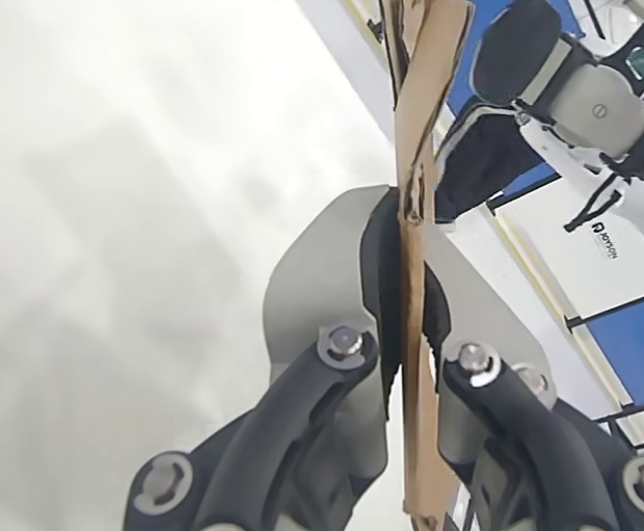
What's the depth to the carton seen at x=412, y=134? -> It's about 4 inches away.
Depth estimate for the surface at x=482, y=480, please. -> 3 inches from the camera.
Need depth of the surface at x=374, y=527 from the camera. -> The camera is 13 inches from the surface at x=374, y=527.
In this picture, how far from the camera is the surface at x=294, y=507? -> 3 inches, roughly.
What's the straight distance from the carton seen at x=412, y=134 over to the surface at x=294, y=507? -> Looks like 3 inches.
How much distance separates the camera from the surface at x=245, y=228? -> I'd say 14 inches.
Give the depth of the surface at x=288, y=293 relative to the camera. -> Depth: 4 inches.
